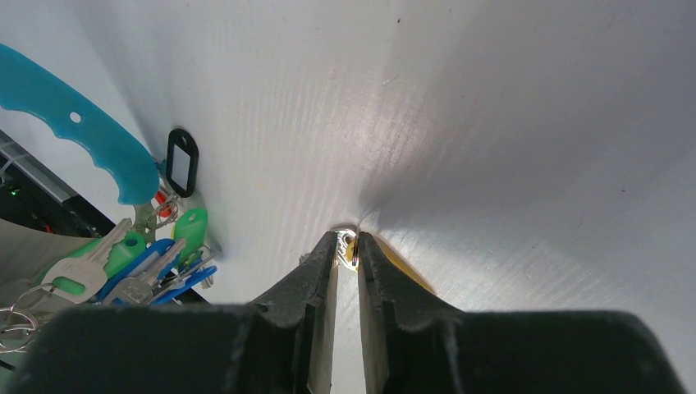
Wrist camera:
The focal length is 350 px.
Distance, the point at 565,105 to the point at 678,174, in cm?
3.3
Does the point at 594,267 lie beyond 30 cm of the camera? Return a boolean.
False
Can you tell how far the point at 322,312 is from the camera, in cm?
7.4
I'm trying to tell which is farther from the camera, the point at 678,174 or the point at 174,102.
point at 174,102
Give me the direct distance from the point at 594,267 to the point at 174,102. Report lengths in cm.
20.2
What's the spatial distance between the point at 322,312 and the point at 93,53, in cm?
22.4
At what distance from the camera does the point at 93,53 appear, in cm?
20.5
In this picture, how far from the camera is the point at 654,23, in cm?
7.9
